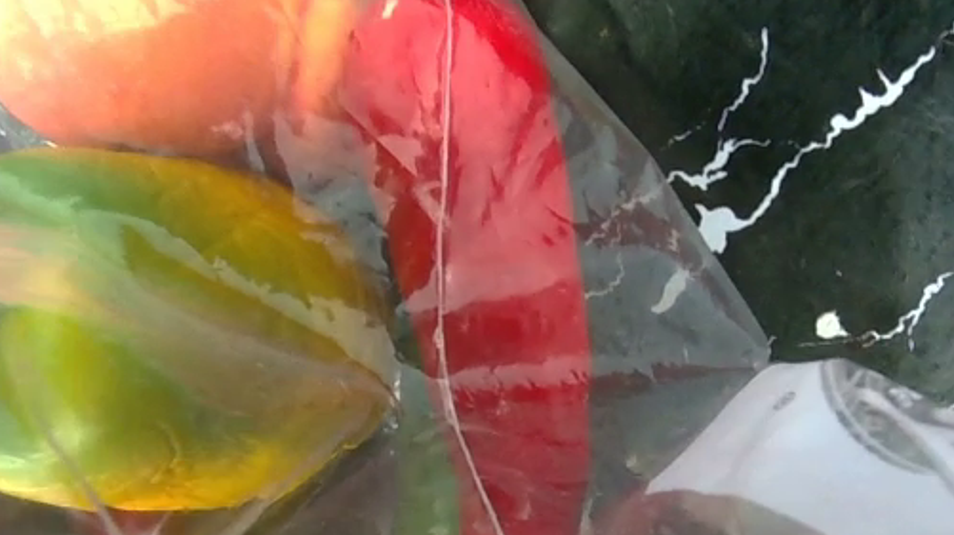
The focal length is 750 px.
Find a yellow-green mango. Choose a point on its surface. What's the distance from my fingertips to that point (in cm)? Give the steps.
Where the fingertips would meet: at (472, 474), depth ≈ 14.9 cm
Yellow-green mango: at (113, 330), depth ≈ 9.4 cm
Ahead = object depth − fingertip depth = 9.4 − 14.9 = -5.5 cm
Right of the fingertips ≈ -4.5 cm
Down from the fingertips ≈ -2.5 cm
Distance = √(ahead² + right² + down²) = √((-5.5)² + (-4.5)² + (-2.5)²) = 7.5 cm
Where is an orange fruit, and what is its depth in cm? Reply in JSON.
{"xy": [132, 6], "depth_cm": 10.9}
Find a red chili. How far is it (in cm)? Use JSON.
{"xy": [484, 294], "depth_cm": 12.0}
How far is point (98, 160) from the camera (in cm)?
10.1
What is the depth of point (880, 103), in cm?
14.0
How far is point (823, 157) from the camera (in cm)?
14.5
